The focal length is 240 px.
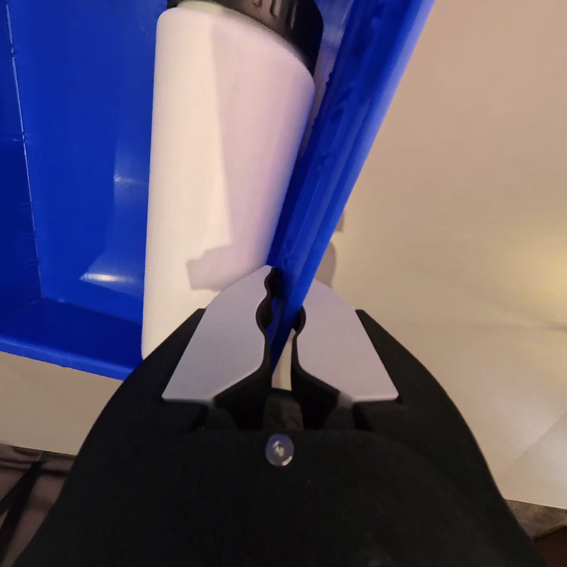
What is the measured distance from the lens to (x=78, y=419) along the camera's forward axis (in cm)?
29.1

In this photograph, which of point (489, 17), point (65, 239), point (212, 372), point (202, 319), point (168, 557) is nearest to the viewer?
point (168, 557)

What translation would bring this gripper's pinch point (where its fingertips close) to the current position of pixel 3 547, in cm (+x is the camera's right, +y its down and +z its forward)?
(-34.6, 33.4, 15.0)

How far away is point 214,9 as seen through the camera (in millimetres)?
83

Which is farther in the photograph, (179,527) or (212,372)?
(212,372)

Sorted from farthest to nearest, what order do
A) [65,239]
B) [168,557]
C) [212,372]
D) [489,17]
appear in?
[65,239] → [489,17] → [212,372] → [168,557]

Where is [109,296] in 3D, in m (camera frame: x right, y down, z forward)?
(-0.155, 0.011, 0.212)

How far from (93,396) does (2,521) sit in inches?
9.34

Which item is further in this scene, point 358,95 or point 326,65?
point 326,65

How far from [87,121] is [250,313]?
0.587 feet

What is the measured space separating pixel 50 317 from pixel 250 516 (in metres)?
0.250

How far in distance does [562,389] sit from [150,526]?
38.6 centimetres

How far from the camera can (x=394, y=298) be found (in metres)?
0.210

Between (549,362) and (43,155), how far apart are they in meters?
0.469

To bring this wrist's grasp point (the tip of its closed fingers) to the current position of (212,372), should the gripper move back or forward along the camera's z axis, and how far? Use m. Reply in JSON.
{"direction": "back", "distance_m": 0.074}

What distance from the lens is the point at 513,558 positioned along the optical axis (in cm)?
4.0

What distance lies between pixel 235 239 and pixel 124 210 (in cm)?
12.0

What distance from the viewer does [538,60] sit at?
0.140 m

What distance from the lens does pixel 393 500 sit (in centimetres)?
4.3

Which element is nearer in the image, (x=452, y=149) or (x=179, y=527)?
(x=179, y=527)

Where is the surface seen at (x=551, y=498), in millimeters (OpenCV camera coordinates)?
(425, 341, 377)

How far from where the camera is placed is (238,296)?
0.341 feet

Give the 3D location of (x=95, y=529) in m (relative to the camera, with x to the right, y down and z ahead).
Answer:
(-0.032, 0.041, 0.040)

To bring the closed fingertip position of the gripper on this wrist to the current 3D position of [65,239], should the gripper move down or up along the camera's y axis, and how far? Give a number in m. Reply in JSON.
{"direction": "up", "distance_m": 0.029}

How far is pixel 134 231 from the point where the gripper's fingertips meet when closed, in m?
0.128

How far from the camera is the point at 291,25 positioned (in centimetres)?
9.1

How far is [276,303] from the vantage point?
0.415 ft
